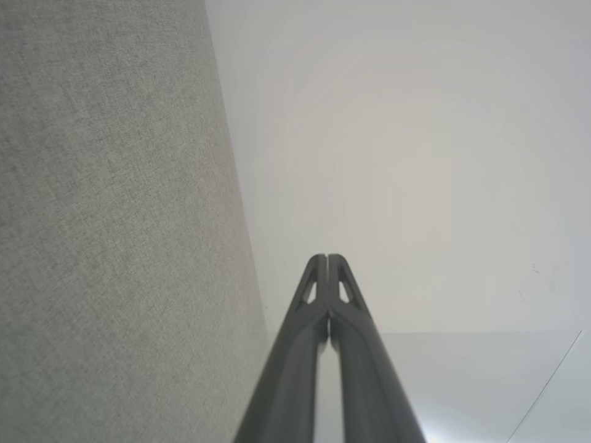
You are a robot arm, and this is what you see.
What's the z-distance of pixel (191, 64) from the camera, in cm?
28.4 centimetres

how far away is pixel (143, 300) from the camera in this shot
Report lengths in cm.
21.3 centimetres

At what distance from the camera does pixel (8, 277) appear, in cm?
13.5 centimetres

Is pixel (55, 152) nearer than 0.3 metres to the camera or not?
yes

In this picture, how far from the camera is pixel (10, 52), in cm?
13.2 centimetres

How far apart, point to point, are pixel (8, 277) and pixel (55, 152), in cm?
6.0 centimetres

